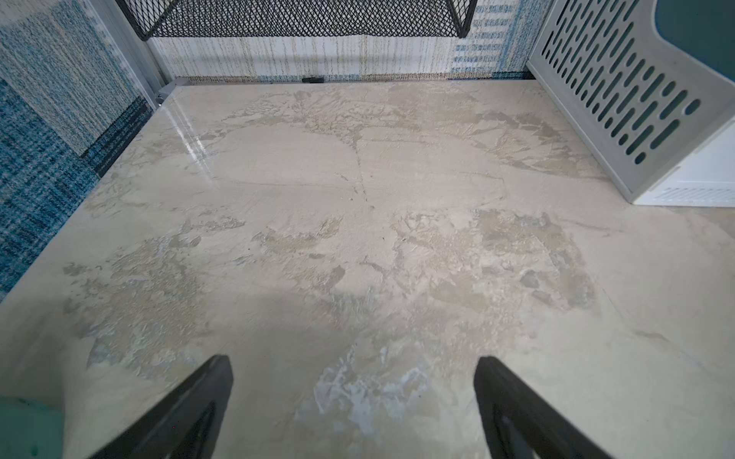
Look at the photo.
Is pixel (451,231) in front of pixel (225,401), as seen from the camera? no
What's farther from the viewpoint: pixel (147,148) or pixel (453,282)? pixel (147,148)
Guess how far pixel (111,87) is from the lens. approx. 13.5 in
